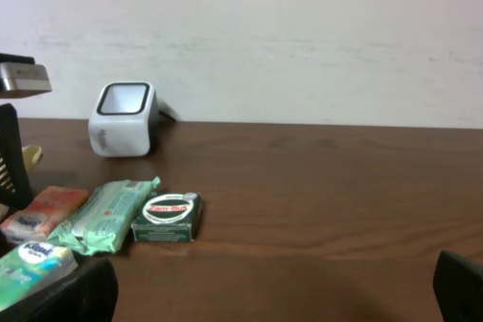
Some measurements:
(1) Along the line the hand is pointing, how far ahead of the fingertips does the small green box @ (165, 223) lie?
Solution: 19.8 cm from the fingertips.
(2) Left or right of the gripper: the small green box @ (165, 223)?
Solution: I'd say left.
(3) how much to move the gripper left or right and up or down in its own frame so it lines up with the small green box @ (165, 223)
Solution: Shift 11.0 cm to the left and 11.2 cm down.
